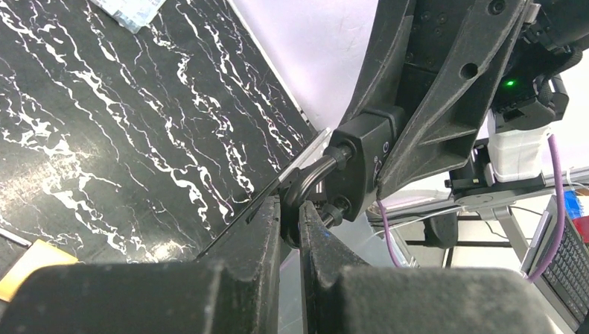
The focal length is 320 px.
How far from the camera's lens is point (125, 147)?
1.587ft

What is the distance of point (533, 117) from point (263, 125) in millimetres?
518

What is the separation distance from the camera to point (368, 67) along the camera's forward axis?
198 millimetres

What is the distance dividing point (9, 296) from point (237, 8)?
2.250ft

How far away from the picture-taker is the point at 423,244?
1.743 metres

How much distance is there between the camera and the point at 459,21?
0.185m

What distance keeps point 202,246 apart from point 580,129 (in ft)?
2.375

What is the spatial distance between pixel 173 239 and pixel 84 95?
0.248 m

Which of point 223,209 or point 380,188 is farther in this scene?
point 223,209

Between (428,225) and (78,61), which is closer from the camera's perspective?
(78,61)

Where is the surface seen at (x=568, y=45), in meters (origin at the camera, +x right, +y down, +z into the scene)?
(0.202, -0.090, 0.234)

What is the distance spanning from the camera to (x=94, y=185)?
0.438m

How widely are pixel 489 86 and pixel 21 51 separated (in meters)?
0.542

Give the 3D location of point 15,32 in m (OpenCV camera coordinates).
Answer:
(-0.371, -0.179, 0.424)

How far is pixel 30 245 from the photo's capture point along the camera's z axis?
1.207 ft

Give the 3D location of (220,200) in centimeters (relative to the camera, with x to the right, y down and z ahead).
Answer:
(-13.3, 6.1, 57.6)

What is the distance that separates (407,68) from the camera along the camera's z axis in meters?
0.211

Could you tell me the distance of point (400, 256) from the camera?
3.158ft

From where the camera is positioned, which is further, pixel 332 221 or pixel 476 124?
pixel 476 124

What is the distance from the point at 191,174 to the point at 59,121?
0.200 meters

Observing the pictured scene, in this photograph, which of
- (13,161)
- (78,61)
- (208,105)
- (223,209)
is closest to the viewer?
(13,161)

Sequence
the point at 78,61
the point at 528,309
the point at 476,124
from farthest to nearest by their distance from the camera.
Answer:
the point at 78,61 > the point at 476,124 > the point at 528,309

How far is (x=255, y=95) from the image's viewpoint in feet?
2.358
